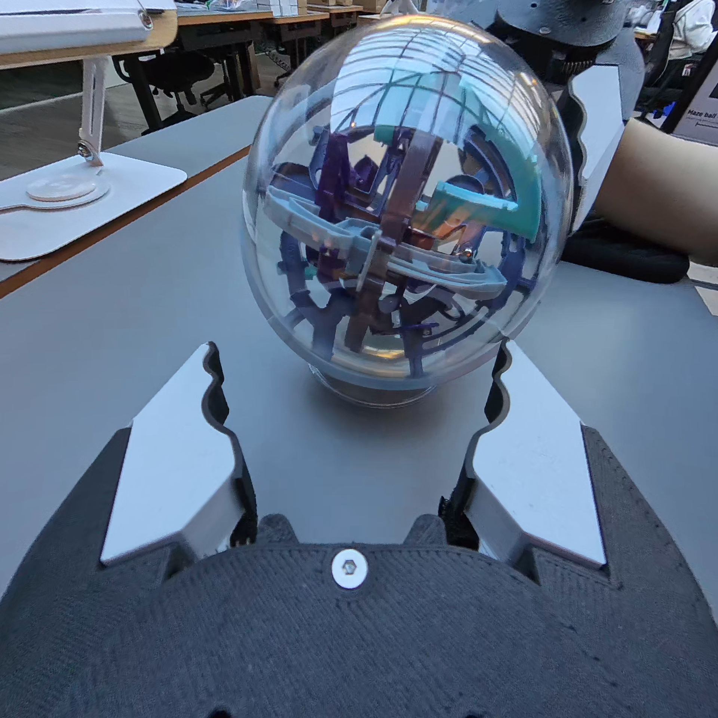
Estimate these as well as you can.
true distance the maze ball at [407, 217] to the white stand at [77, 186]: 43.1 centimetres.
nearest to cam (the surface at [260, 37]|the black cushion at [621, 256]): The black cushion at [621, 256].
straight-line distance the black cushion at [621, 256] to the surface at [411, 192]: 33.5 centimetres.
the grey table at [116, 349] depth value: 21.5 centimetres.
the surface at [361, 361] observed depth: 12.8 centimetres.
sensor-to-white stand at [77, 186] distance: 33.7 centimetres.
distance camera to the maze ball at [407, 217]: 10.1 centimetres.
